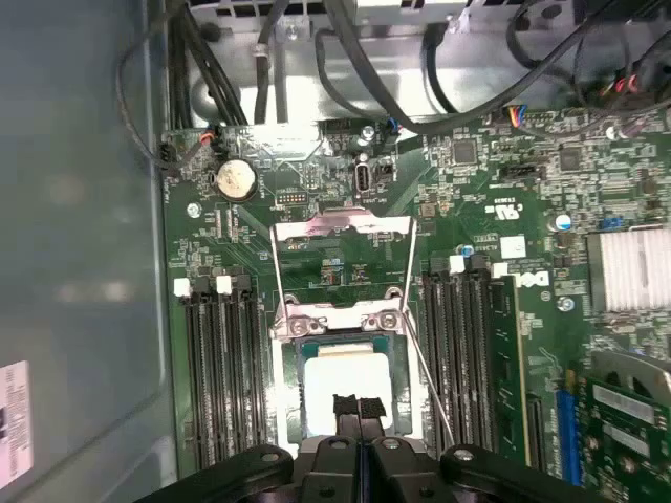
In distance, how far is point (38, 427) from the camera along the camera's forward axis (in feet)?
0.40

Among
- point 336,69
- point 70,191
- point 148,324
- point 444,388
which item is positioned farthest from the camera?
point 336,69

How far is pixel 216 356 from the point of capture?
216 millimetres

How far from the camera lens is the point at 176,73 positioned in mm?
239

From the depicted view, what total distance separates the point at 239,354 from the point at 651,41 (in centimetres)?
28.7

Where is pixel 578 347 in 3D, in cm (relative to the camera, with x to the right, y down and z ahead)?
(13.3, 5.0, 22.5)

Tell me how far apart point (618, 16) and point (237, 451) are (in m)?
0.28

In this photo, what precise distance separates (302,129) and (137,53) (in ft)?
0.29

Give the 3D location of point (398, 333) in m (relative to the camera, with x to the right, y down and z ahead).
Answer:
(0.034, 0.041, 0.221)

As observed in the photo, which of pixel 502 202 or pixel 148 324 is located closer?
pixel 148 324

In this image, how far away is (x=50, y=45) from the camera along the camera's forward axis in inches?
5.55

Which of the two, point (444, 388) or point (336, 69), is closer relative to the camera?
point (444, 388)

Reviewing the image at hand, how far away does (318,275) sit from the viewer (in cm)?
22.3

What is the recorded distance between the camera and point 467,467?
99mm

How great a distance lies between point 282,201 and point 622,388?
182 mm

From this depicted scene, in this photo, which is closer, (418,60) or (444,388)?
(444,388)

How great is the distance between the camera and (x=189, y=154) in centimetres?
20.8

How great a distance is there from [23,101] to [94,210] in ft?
0.15

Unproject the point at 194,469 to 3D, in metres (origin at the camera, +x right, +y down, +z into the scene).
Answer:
(-0.073, 0.111, 0.214)

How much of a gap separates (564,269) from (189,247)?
8.06 inches

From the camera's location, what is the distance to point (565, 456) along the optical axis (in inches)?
8.65

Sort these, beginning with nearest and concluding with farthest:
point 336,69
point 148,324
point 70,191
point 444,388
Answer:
point 70,191 → point 148,324 → point 444,388 → point 336,69

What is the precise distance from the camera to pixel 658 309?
226 mm
